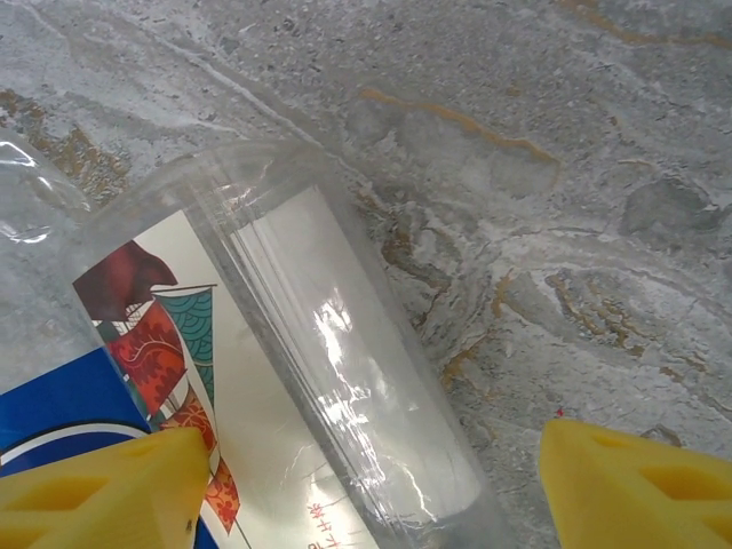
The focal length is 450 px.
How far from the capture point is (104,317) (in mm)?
90

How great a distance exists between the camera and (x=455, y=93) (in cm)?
14.0

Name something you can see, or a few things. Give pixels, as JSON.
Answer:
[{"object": "white label", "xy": [309, 379]}, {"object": "blue-labelled bottle", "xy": [50, 418]}]

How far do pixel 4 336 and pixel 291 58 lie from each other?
0.139 metres

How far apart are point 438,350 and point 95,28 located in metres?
0.153

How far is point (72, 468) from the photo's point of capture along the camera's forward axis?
0.072 meters

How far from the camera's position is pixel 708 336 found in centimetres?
14.6

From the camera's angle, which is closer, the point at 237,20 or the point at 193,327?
the point at 193,327

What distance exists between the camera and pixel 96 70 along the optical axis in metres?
0.144

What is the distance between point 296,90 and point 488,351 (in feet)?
0.347

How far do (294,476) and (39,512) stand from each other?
0.141ft

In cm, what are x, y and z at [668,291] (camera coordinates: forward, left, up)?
(14.5, -9.8, -0.5)

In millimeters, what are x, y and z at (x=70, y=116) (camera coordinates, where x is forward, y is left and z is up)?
(146, 98, 53)

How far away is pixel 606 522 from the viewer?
69 millimetres

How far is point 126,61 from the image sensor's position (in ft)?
0.470

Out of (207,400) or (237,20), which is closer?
(207,400)

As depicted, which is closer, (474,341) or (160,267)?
(160,267)

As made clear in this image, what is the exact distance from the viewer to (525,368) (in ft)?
0.492
